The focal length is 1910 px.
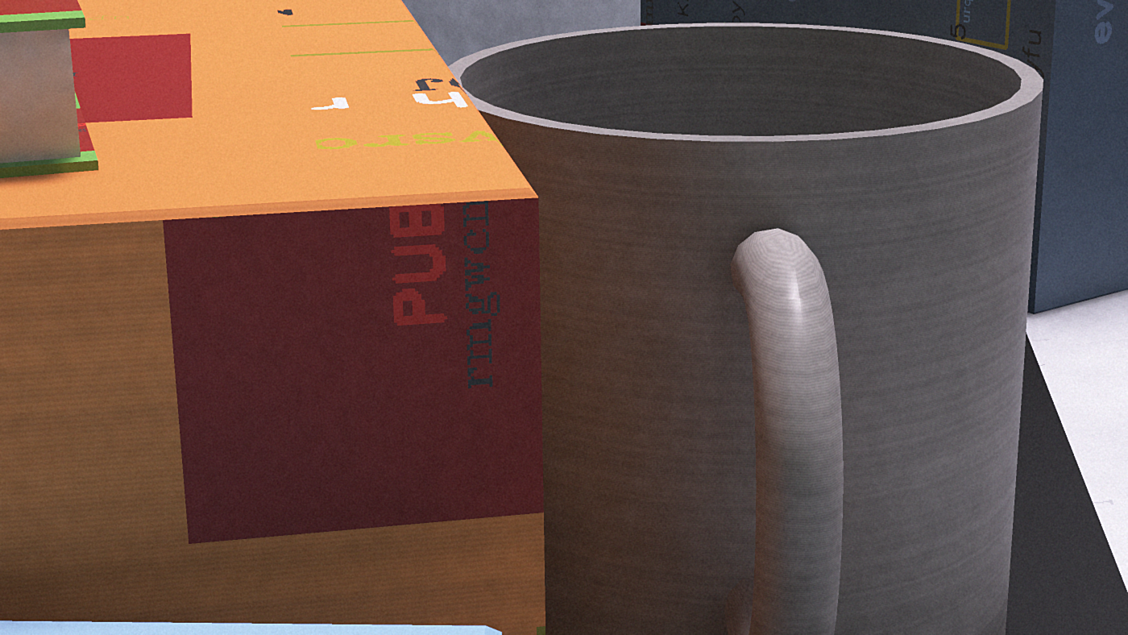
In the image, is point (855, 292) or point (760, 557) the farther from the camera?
point (855, 292)

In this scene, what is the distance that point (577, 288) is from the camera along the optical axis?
248 mm

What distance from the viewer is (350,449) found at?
0.182 m

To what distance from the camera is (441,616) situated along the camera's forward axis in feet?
0.621

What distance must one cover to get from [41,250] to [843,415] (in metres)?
0.115

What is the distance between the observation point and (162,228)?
17.2 centimetres

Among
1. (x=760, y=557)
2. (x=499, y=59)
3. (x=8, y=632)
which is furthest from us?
(x=499, y=59)

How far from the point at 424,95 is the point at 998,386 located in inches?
3.73

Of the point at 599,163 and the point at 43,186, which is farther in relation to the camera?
the point at 599,163

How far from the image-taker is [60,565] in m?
0.180

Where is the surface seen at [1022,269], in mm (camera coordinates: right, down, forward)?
(63, -7, 264)

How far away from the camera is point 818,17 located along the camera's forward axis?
1.568 feet

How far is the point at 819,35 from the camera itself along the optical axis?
0.310 meters

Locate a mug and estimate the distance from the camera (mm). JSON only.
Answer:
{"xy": [682, 329], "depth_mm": 244}

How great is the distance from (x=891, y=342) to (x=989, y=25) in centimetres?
20.3

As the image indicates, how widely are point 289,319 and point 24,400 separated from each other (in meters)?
0.025

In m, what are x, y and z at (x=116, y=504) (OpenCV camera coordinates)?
(-0.042, 0.018, 0.179)

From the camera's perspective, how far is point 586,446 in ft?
0.835
